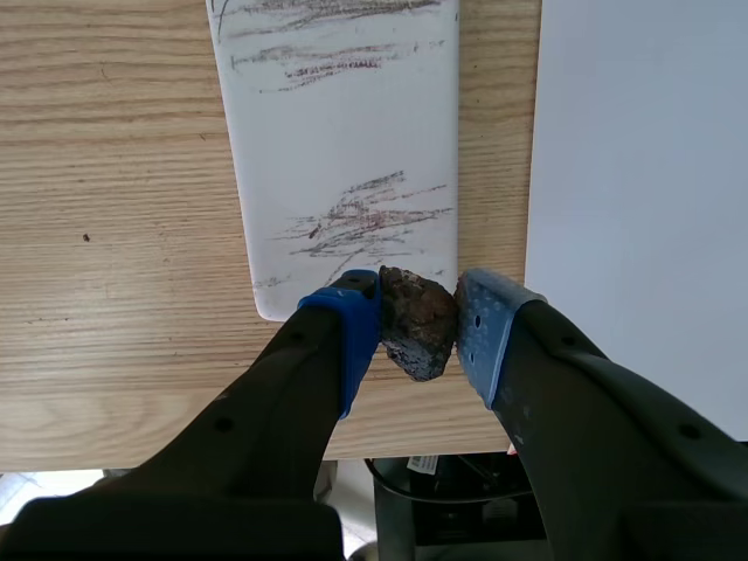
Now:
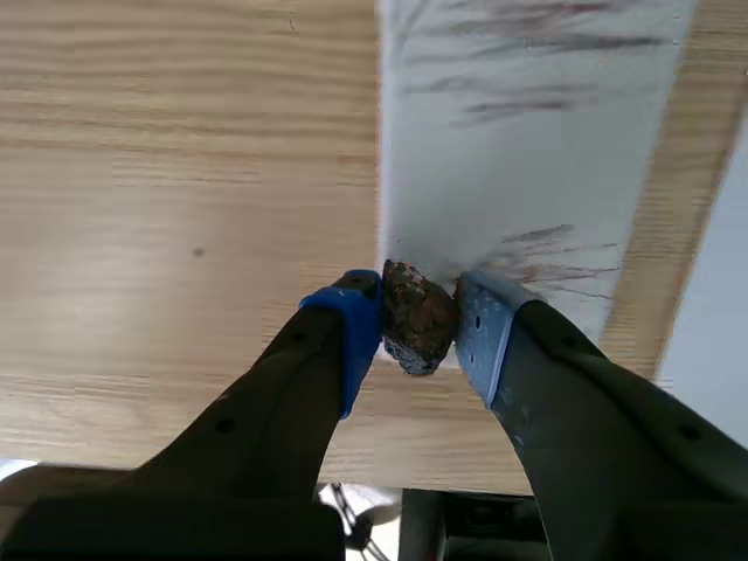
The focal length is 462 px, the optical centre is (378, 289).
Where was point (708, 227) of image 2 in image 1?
[536, 171]
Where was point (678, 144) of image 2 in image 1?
[490, 97]
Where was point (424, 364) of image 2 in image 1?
moved
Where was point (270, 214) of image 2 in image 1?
[146, 194]
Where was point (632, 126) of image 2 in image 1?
[434, 78]
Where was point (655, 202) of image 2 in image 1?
[484, 152]
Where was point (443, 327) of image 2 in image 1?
moved
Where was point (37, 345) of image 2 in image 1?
out of view
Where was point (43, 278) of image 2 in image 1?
out of view
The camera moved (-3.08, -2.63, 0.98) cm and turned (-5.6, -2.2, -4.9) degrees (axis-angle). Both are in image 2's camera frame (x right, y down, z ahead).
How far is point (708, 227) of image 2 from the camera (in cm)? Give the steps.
In image 1: (536, 171)
Lens distortion: small
Corrected for the turn = (536, 171) rotated by (5.6, 2.2, 4.9) degrees = (573, 135)
Disparity in x = 573 − 708 = -135 px
Pixels from centre = 573 − 378 = 195 px
Depth = (focal length × move right − pixels from centre × move ahead) / disparity = (462 × (-3.08) − 195 × 0.98) / (-135) = (-1422.96 − 191.1) / (-135) = -1614.06 / (-135) = 12.0 cm
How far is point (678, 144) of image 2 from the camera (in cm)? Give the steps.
In image 1: (490, 97)
Lens distortion: small
Corrected for the turn = (490, 97) rotated by (5.6, 2.2, 4.9) degrees = (534, 51)
Disparity in x = 534 − 678 = -144 px
Pixels from centre = 534 − 378 = 156 px
Depth = (focal length × move right − pixels from centre × move ahead) / disparity = (462 × (-3.08) − 156 × 0.98) / (-144) = (-1422.96 − 152.88) / (-144) = -1575.84 / (-144) = 10.9 cm
